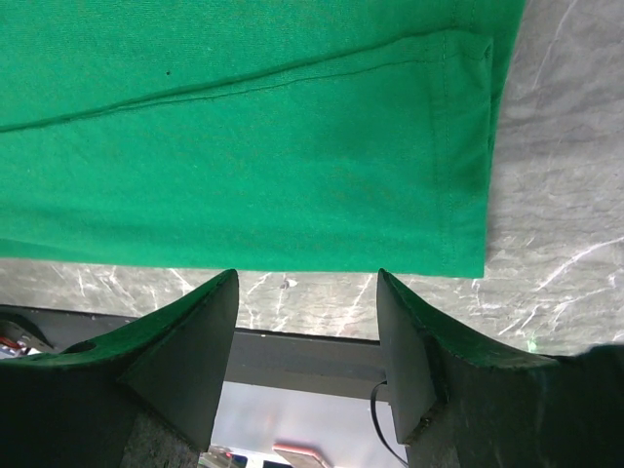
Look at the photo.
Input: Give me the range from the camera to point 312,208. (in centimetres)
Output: around 19.9 centimetres
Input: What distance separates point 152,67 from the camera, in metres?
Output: around 0.157 metres
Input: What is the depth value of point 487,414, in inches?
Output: around 2.1 inches
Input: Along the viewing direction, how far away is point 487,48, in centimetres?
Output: around 12.4 centimetres
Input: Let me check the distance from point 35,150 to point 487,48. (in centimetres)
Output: around 22.4 centimetres
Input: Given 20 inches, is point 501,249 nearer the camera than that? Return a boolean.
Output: true
